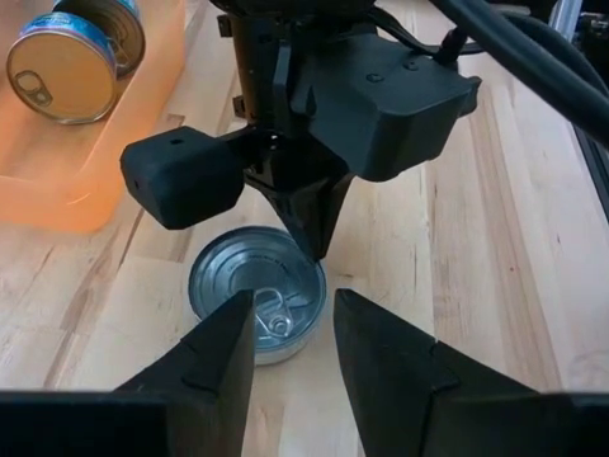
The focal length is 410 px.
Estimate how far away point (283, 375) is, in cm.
25.3
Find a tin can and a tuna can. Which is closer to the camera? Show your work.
Tin can: at (127, 43), depth ≈ 38.8 cm
Tuna can: at (254, 260), depth ≈ 26.2 cm
Comparison: 26.2 < 38.8
Closer to the camera: tuna can
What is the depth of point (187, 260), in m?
0.30
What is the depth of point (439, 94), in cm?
14.9
